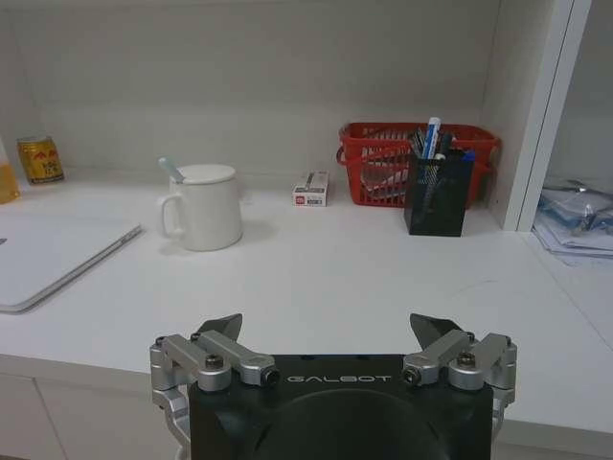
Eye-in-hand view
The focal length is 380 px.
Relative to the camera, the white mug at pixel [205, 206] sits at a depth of 18.6 in.
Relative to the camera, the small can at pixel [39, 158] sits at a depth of 29.2 in.
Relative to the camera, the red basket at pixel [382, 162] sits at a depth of 23.4 in.
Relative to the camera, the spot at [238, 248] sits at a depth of 19.9 in.
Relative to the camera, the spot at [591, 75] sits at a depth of 25.8 in.
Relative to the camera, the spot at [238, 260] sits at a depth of 18.7 in.
